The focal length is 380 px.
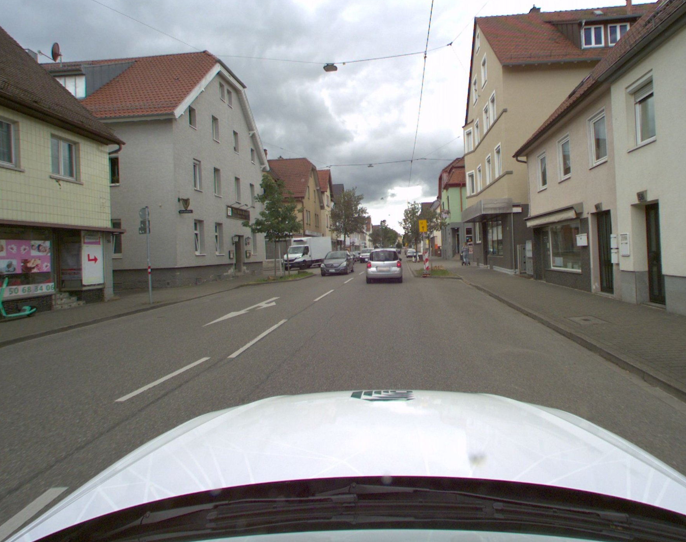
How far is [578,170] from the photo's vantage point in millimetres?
10155

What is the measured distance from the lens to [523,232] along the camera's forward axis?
57.0 ft

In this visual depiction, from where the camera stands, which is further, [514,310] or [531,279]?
[531,279]

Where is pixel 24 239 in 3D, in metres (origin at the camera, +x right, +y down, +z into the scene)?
(-8.87, -0.93, 11.44)

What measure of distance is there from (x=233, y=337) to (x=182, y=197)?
13616mm

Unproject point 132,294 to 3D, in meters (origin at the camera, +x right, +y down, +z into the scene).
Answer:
(-8.19, 0.88, 15.80)

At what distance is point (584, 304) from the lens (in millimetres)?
8155

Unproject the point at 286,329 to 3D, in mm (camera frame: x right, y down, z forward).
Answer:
(-1022, 1072, 7330)

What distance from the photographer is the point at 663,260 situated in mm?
6762

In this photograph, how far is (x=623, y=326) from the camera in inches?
235

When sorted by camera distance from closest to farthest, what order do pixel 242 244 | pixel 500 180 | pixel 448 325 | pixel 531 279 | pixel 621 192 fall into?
pixel 448 325
pixel 621 192
pixel 531 279
pixel 500 180
pixel 242 244

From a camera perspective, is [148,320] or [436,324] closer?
[436,324]

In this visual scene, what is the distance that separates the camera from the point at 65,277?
13.5 m

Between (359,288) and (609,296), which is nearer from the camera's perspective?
(609,296)

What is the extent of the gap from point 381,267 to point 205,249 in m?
10.2

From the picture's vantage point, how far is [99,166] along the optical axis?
46.4 ft

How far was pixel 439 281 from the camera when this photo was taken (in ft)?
55.0

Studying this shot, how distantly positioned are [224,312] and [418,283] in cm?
857

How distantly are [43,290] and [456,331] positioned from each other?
12010 mm

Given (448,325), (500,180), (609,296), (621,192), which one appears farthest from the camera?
(500,180)

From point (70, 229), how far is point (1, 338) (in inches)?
258

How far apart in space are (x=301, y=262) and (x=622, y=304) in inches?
1099

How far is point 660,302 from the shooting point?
730cm
